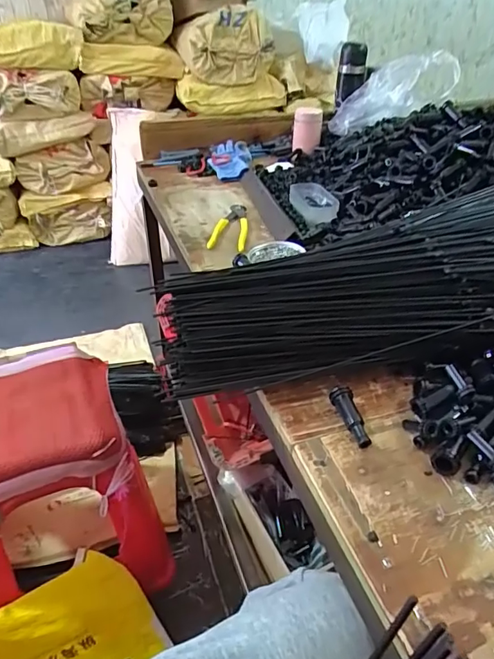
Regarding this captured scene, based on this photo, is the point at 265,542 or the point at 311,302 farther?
the point at 265,542

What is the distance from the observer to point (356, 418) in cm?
47.8

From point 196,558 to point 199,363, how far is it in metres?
0.802

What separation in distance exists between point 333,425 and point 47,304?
1.691 meters

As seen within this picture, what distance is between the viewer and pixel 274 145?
1.151m

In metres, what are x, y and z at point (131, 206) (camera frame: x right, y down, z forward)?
(-0.489, -0.519, 2.049)

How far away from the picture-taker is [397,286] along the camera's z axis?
1.766 ft

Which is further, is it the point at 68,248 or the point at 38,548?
the point at 68,248

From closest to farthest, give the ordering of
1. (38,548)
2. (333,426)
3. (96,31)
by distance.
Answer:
(333,426) < (38,548) < (96,31)

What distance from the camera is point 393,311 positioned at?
0.526m

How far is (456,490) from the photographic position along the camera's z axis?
42.8 cm

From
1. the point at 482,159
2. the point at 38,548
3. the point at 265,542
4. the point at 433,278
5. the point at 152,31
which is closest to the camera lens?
the point at 433,278

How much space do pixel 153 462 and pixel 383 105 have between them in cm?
105.1

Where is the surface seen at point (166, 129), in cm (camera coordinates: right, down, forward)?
(-18.0, -44.8, 108.4)

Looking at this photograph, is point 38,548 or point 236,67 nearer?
point 38,548

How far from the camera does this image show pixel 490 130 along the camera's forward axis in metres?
0.822

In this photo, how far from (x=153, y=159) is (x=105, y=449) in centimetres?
67.6

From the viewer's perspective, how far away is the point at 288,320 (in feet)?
1.699

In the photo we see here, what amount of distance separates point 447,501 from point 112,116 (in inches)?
76.07

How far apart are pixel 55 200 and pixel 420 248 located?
1.975m

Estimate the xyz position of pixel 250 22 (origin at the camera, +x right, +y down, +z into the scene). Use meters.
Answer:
(0.013, -1.171, 1.844)

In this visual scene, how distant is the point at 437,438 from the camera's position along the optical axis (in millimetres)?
455

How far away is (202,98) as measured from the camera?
6.506ft
